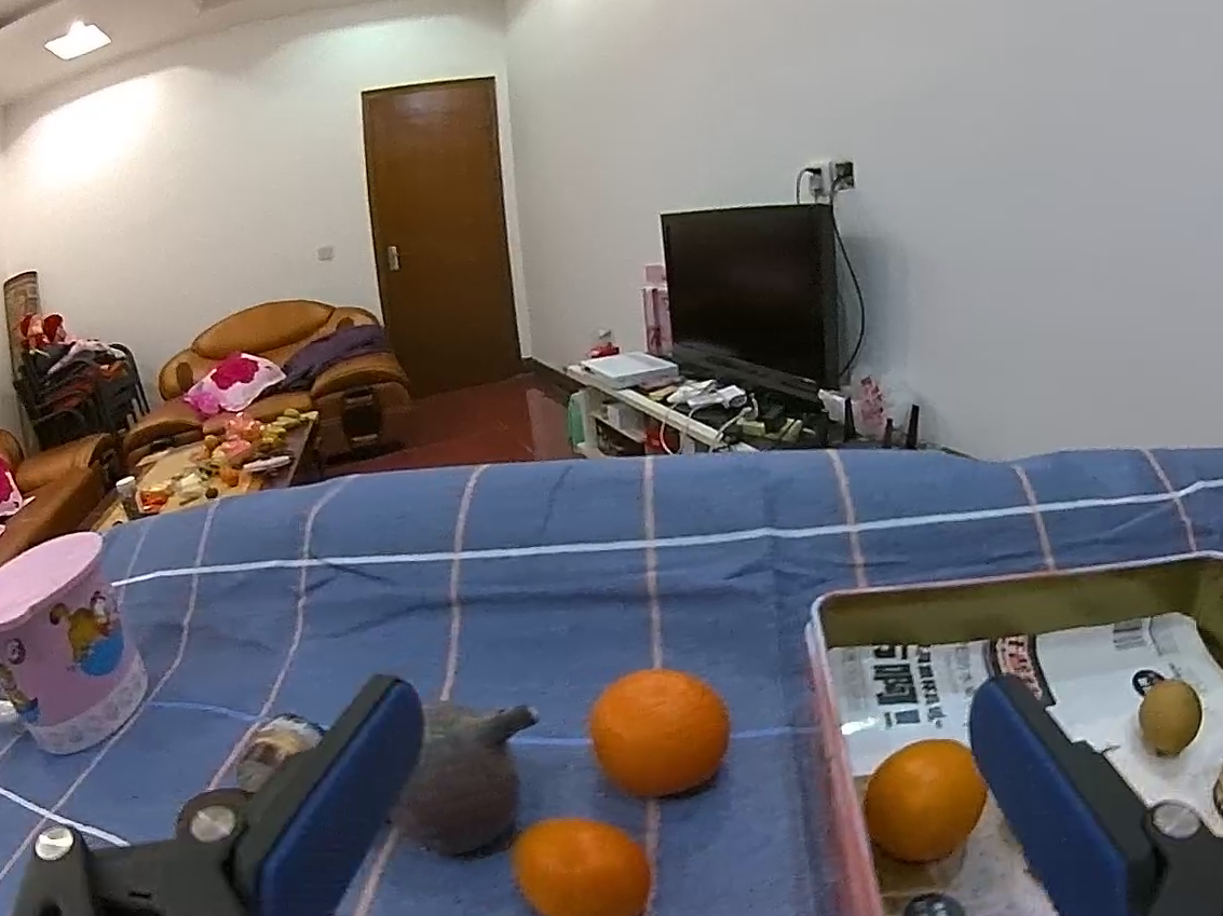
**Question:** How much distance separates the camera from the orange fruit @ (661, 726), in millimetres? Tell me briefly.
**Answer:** 201 mm from the camera.

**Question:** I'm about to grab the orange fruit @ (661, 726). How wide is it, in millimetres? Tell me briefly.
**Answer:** Just about 46 mm.

